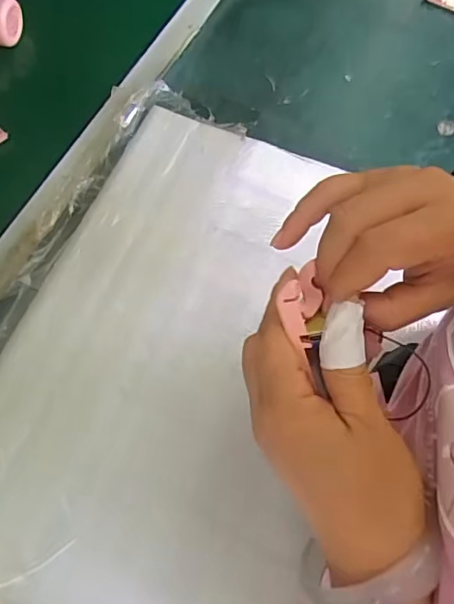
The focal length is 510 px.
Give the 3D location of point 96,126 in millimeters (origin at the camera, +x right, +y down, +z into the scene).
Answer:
(-152, -203, 558)

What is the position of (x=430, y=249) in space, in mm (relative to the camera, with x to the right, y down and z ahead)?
(90, -24, 230)

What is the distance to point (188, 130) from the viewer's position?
0.564m

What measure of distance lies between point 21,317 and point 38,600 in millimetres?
238

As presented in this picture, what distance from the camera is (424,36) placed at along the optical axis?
0.666 m

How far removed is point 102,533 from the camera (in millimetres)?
456

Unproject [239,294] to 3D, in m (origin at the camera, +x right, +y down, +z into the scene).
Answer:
(0.012, -0.009, 0.526)

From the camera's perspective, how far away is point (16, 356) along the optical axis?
1.554 feet

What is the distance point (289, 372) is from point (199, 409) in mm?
263

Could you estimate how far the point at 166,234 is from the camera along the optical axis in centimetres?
52.9

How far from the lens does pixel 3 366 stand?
47.4cm

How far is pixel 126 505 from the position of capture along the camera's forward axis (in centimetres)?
46.5

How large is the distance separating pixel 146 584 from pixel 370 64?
637 millimetres

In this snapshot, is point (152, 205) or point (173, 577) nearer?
point (173, 577)

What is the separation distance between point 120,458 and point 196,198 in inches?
10.72

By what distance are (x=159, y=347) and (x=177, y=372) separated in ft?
0.095

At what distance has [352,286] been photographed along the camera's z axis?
0.786 ft

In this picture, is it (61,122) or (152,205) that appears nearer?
(152,205)

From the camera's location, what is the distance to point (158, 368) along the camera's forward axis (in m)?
0.495

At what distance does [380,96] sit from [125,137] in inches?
13.04

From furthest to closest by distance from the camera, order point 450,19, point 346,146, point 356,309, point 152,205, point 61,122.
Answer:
1. point 61,122
2. point 450,19
3. point 346,146
4. point 152,205
5. point 356,309

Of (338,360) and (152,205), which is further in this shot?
(152,205)

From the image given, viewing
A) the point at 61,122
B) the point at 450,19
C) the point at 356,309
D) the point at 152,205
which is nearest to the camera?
the point at 356,309
